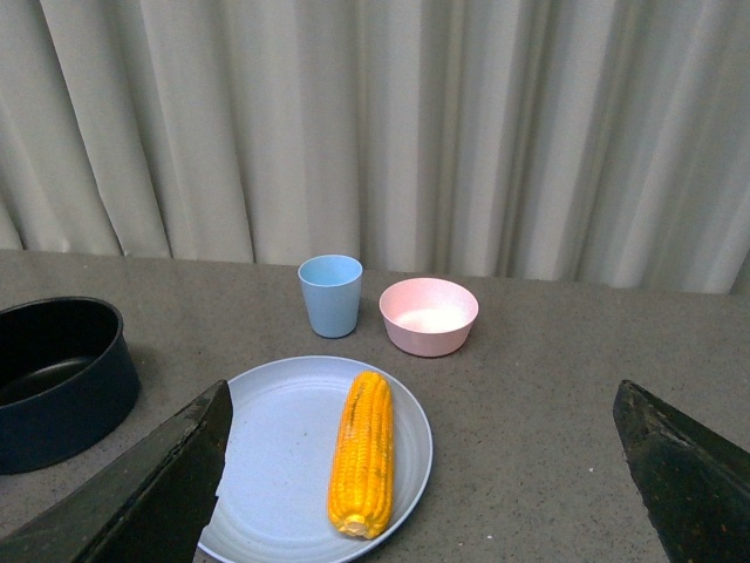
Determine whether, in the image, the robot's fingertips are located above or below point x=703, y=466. above
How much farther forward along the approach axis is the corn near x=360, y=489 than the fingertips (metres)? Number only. 0.144
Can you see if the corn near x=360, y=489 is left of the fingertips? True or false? true
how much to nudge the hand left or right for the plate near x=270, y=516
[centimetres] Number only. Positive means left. +9.2
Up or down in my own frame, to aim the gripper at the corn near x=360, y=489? down
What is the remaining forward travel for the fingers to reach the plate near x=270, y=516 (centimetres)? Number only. 15.0
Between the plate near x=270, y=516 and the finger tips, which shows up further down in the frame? the plate near x=270, y=516
